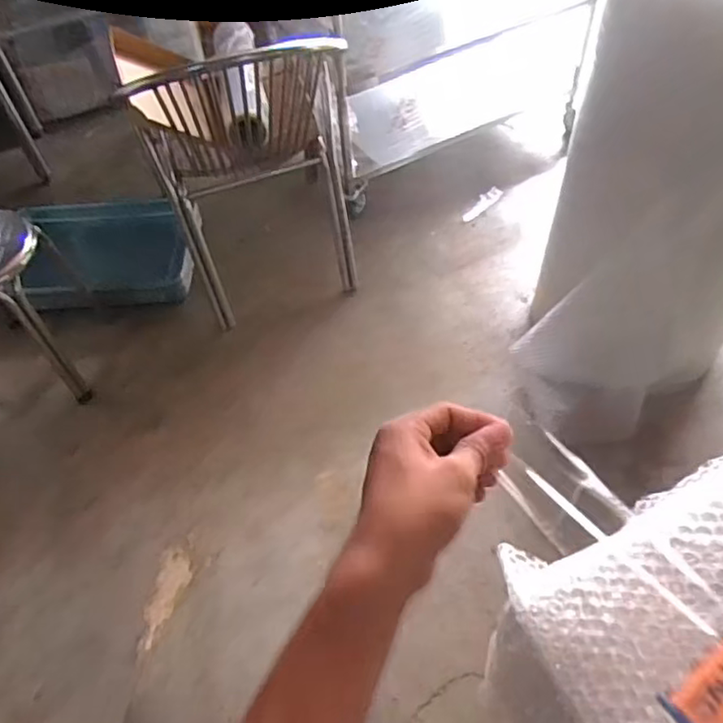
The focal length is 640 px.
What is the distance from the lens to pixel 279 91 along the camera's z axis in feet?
4.909

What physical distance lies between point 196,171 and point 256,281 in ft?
2.639

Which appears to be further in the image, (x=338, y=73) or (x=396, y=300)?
(x=396, y=300)

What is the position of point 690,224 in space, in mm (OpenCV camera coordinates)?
(705, -294, 1377)

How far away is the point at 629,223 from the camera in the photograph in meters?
1.462

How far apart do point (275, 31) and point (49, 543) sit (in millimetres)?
1706

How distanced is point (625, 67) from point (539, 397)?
0.825 metres

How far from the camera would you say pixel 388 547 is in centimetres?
35.0

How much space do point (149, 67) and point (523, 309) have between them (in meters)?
1.276

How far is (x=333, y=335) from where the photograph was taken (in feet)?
6.411

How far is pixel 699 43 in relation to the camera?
115.2 cm

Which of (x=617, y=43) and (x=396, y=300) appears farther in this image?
(x=396, y=300)

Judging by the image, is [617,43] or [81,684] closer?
[617,43]

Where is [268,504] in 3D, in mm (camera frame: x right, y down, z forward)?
(-235, 360, 1618)

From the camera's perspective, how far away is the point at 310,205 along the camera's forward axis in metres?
2.496

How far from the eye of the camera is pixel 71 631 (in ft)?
4.997

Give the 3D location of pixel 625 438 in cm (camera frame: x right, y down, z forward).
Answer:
(68.0, 19.8, 165.5)

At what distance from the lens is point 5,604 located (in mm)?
1596

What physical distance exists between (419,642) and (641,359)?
85.4cm

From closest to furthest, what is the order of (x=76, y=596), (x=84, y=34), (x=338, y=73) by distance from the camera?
(x=76, y=596) < (x=338, y=73) < (x=84, y=34)

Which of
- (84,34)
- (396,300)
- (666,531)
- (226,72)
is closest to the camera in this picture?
(666,531)

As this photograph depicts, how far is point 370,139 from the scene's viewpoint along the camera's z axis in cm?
259.5

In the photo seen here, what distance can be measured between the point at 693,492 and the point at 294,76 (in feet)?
4.359
